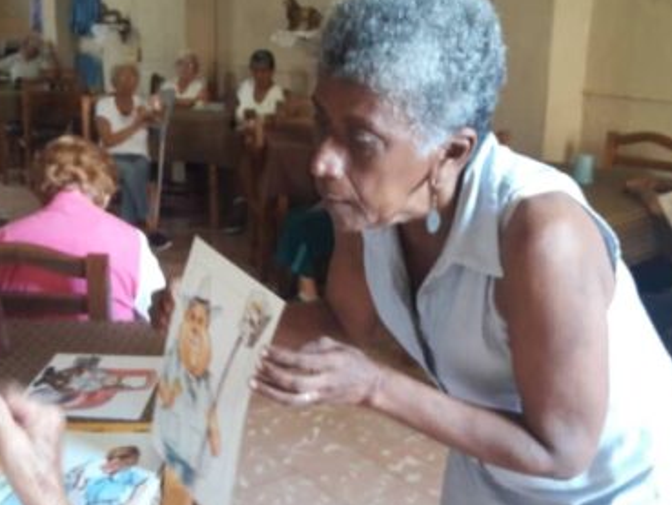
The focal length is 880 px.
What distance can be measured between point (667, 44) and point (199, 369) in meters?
3.78

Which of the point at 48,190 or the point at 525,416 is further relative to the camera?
the point at 48,190

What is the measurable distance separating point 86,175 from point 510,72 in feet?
8.75

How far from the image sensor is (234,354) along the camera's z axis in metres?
0.91

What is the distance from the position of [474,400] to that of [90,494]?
525mm

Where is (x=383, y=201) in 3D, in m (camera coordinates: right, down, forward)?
(0.05, -0.05, 0.89)

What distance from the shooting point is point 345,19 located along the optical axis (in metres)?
0.85

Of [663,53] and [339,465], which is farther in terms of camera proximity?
[663,53]

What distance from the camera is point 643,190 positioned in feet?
11.0

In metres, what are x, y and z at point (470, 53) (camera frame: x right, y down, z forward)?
(0.13, -0.19, 0.84)

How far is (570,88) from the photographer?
4.48 meters

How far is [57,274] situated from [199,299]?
112cm

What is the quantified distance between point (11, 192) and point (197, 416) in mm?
5764

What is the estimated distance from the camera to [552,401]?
851mm

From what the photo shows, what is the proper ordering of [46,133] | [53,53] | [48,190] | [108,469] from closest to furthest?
[108,469] → [48,190] → [46,133] → [53,53]

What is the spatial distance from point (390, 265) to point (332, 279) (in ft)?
0.55

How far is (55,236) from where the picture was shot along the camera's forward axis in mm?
2184

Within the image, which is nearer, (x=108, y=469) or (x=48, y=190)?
(x=108, y=469)

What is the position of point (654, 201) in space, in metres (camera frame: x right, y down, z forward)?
(1.15, -0.18, 3.25)

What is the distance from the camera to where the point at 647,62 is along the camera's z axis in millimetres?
4289

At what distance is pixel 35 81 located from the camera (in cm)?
711

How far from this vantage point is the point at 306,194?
431 centimetres

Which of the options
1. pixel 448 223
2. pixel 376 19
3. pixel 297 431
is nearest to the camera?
pixel 376 19
